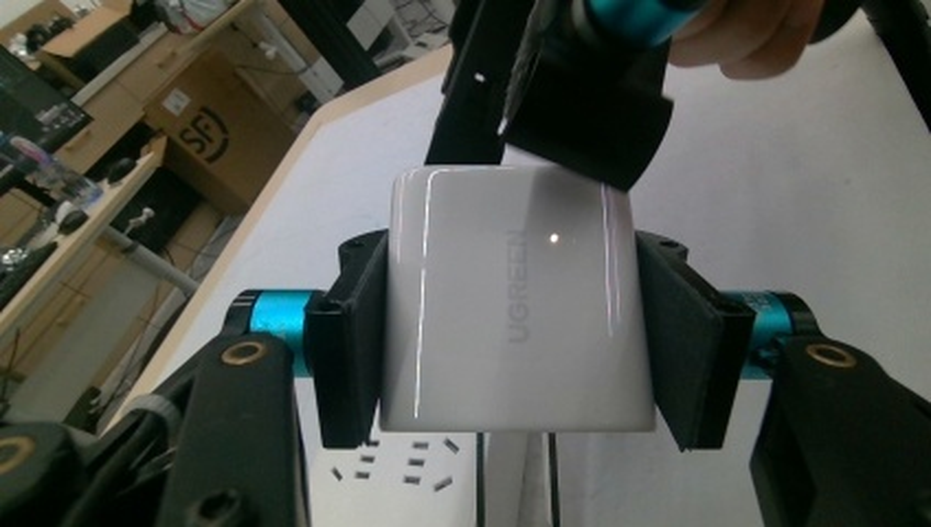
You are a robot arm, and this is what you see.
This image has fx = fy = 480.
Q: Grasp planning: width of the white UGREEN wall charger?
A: I'd estimate 48 millimeters.
